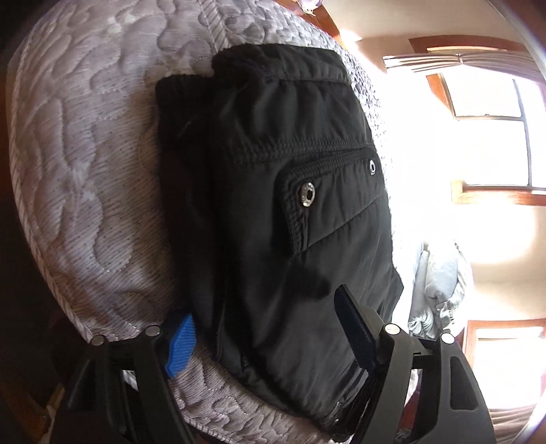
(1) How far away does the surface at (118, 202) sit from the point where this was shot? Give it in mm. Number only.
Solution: 89
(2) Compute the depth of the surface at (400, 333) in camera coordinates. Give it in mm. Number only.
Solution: 61
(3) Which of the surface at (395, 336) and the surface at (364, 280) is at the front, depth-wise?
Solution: surface at (395, 336)
